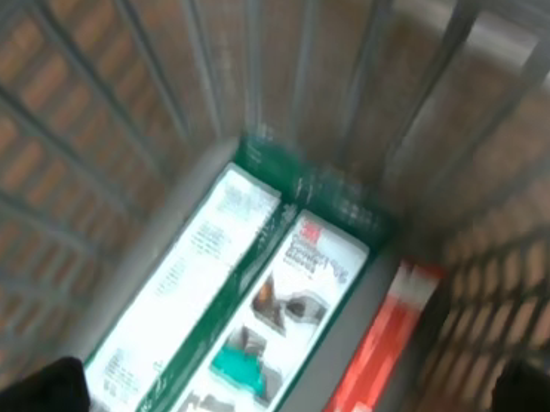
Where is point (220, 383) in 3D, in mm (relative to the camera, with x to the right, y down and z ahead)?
(-39, 126, 341)

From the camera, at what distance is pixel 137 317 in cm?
35.5

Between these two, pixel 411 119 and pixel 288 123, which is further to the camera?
pixel 288 123

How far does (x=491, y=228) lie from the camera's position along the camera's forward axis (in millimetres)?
291

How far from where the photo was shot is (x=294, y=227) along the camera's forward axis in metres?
0.372

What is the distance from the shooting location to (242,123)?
36.2 cm

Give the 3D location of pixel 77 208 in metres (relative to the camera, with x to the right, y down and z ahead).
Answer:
(-0.112, 0.001, 0.275)

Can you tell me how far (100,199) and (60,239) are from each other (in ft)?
0.106

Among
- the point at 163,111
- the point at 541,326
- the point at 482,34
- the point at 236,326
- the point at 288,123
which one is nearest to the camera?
the point at 482,34

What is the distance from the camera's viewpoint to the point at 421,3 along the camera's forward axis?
0.183 m

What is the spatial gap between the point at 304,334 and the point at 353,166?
126 millimetres

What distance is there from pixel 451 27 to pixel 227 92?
176 mm

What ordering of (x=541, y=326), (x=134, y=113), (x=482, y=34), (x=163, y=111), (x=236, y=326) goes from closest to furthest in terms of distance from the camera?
(x=482, y=34) → (x=541, y=326) → (x=134, y=113) → (x=163, y=111) → (x=236, y=326)

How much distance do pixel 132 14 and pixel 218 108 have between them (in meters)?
0.120

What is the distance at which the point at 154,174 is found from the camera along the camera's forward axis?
32.9 centimetres

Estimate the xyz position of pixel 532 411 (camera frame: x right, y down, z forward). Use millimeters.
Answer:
(44, 35, 79)

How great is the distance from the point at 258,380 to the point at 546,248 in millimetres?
207

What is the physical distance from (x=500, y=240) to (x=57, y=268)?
26.8 cm

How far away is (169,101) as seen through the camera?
299mm

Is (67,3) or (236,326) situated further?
(236,326)

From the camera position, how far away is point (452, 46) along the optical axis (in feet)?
0.632

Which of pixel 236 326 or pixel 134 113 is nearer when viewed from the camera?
pixel 134 113

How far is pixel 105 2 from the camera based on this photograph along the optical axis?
211mm
